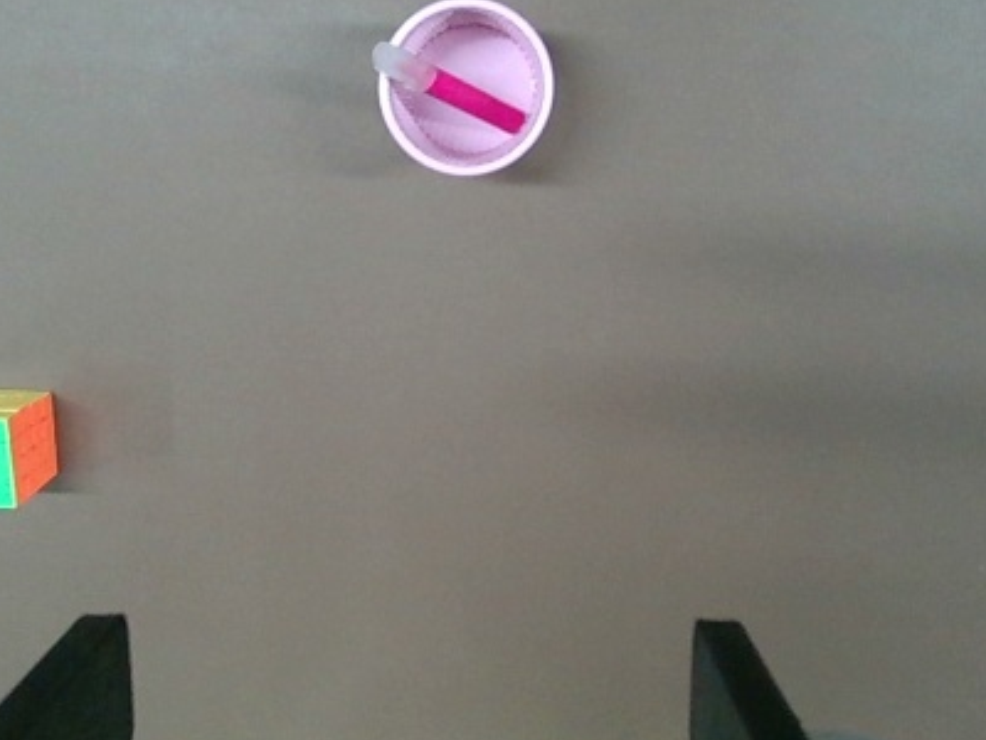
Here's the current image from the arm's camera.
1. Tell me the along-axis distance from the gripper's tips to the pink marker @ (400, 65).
32.8 centimeters.
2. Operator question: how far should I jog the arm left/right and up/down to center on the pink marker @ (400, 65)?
2.5 centimeters to the left; 15.9 centimeters up.
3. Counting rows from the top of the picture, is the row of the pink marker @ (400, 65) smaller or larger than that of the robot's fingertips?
Smaller.
